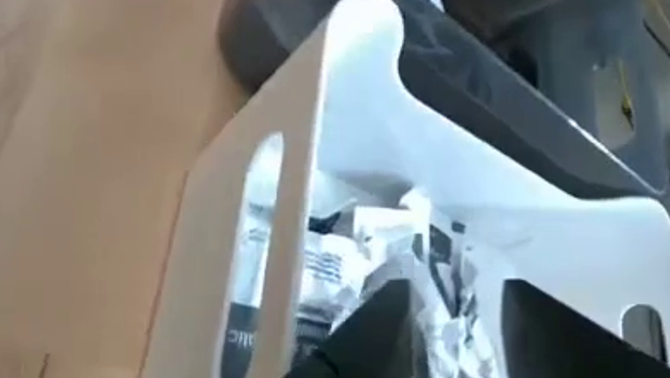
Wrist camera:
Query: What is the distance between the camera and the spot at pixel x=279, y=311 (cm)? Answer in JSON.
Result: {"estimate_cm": 9.8}
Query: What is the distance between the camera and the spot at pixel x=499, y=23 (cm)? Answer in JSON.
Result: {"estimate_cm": 32.9}
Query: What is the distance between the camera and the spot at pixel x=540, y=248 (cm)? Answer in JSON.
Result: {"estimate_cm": 25.7}
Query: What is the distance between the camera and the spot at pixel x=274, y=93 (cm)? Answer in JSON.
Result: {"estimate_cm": 13.9}
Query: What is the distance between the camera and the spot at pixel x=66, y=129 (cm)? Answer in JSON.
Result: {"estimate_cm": 16.6}
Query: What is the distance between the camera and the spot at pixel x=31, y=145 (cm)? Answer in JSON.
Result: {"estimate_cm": 15.9}
